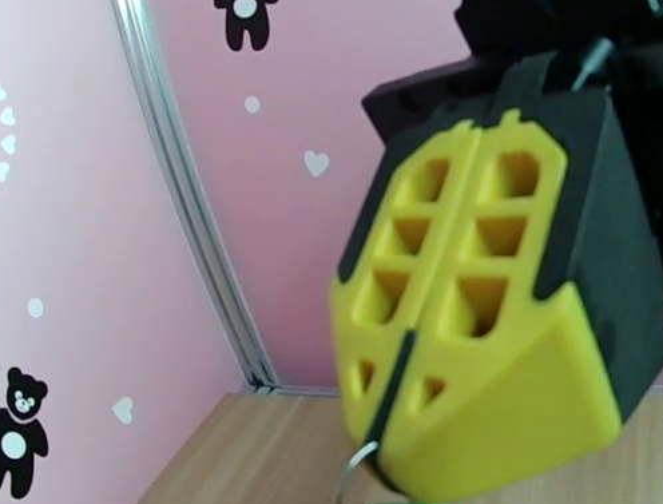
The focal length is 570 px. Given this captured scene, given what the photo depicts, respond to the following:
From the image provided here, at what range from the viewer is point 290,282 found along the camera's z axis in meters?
0.818

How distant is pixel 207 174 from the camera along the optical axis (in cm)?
80.6

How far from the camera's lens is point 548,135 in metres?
0.088

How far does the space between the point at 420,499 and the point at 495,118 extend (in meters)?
0.068

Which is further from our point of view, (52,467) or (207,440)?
(207,440)

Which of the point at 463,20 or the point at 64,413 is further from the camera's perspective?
the point at 64,413

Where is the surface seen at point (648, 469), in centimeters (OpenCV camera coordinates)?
(30.4, 21.2, 45.1)

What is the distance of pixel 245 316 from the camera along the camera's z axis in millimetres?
873

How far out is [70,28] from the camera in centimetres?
66.0

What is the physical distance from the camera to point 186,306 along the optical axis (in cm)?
81.8

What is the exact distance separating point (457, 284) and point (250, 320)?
0.810 meters

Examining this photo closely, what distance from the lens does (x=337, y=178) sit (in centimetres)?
71.5

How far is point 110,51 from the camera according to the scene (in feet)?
2.384

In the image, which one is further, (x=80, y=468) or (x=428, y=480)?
(x=80, y=468)

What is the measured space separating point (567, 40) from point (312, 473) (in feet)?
1.969

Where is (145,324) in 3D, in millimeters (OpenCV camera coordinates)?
(-262, 96, 745)

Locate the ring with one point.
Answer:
(358, 477)

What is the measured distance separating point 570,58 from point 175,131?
75.8 cm
